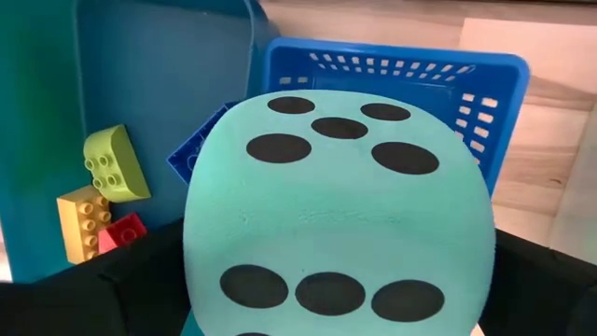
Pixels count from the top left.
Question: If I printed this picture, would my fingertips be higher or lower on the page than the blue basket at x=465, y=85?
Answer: In the picture, the fingertips appear lower than the blue basket at x=465, y=85.

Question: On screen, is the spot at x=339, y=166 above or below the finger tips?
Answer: In the 2D image, the spot at x=339, y=166 is above the finger tips.

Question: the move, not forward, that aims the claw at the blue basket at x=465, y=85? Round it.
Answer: The gripper is lined up with the blue basket at x=465, y=85 once it moves 8 cm to the right and 4 cm up.

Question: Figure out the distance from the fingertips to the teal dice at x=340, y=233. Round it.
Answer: The Euclidean distance from the gripper fingertips to the teal dice at x=340, y=233 is 4 cm.

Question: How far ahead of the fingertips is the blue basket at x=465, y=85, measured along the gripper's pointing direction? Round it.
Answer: The along-axis distance from the fingertips to the blue basket at x=465, y=85 works out to 7 cm.

